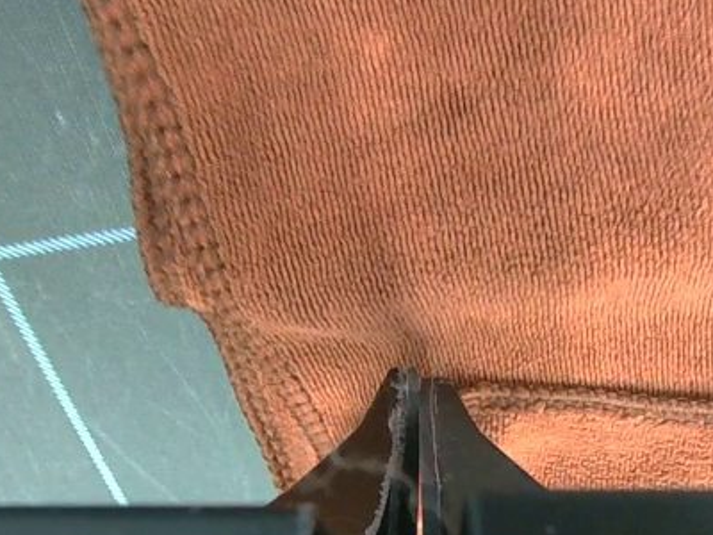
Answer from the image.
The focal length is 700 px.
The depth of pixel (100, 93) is 14.3 centimeters.
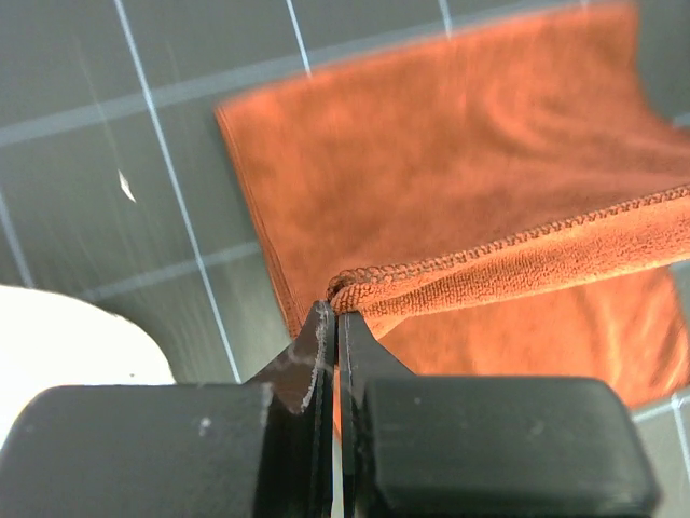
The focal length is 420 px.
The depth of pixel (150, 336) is 27.4 centimeters.
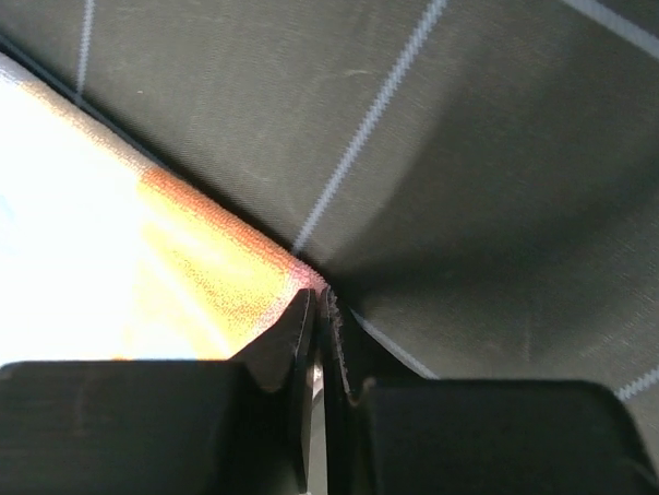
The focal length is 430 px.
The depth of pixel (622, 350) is 11.6 centimeters.
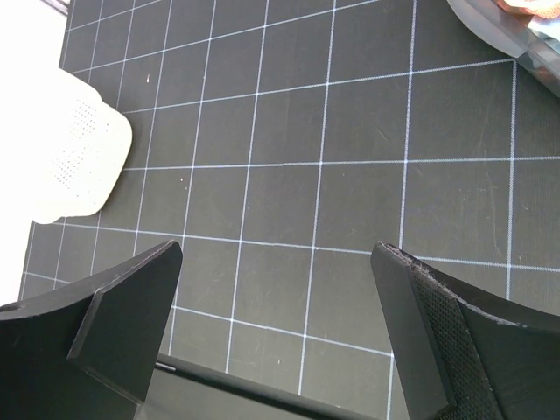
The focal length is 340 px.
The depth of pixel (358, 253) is 40.3 centimeters.
